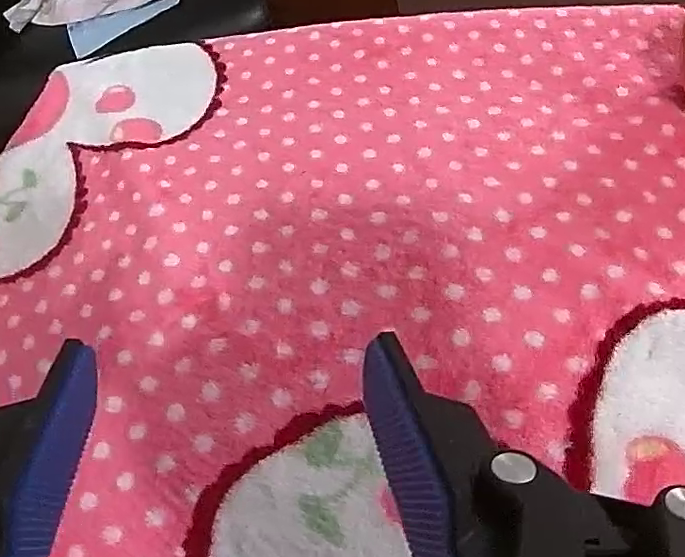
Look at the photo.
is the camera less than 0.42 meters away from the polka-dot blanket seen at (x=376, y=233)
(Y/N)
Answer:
Y.
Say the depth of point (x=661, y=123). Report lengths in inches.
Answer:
~10.7 inches.
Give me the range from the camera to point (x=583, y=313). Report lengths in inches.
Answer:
~8.8 inches.
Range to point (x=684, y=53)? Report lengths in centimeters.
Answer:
~25.1 centimeters.
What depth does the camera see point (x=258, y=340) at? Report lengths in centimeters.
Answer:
~24.2 centimeters.
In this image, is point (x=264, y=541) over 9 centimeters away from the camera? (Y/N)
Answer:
Y.
